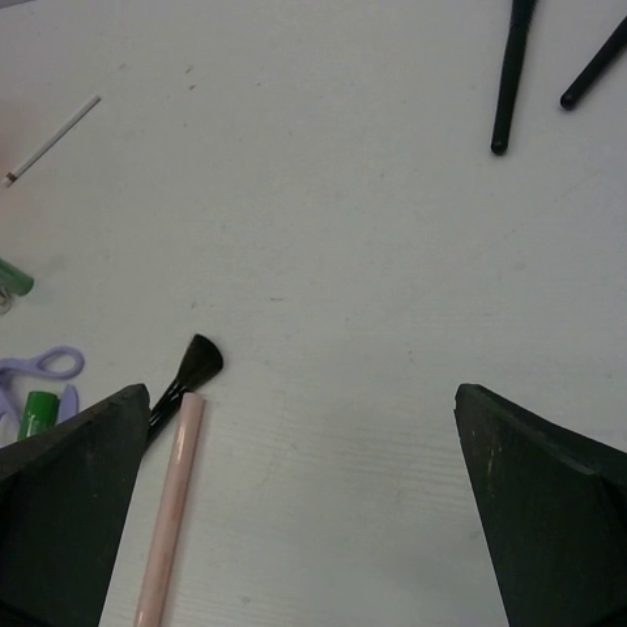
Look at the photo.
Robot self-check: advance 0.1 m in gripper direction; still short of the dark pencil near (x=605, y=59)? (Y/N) Y.
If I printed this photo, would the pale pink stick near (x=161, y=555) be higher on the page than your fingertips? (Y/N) N.
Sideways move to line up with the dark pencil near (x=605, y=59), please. Right: 19.7 cm.
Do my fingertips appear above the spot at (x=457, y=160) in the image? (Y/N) N.
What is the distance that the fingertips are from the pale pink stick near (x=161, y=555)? Approx. 18.6 cm.
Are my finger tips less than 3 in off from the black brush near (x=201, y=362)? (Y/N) N.
